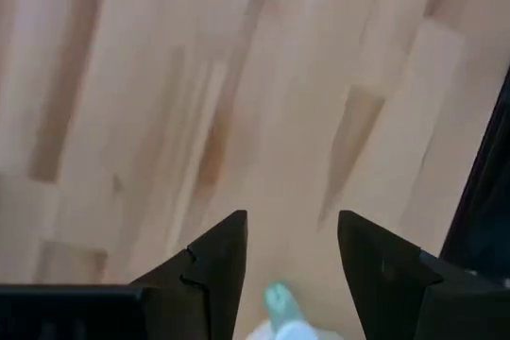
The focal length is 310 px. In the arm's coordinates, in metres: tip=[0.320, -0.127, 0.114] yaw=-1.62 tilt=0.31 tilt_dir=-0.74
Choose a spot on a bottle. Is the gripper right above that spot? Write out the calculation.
Bottle: at (282, 310)
Going straight down, the gripper lands at: (249, 176)
Error right in the picture ≈ 0.024 m
Error up in the picture ≈ -0.110 m
Picture right, in the arm's axes = (cos(yaw), sin(yaw)) = (cos(-1.62), sin(-1.62)) = (-0.049, -0.999)
Picture up, in the arm's axes = (-sin(yaw), cos(yaw)) = (0.999, -0.049)
Move = error right × picture right + error up × picture up = 0.024 × (-0.049, -0.999) + (-0.110) × (0.999, -0.049) = (-0.111, -0.019) m
New position = tip + move = (0.320, -0.127) + (-0.111, -0.019) = (0.209, -0.146) m
Distance to move = √((-0.111)² + (-0.019)²) = 0.113 m
Lined up (within 0.02 m)? 0.113 ≥ 0.02, so no
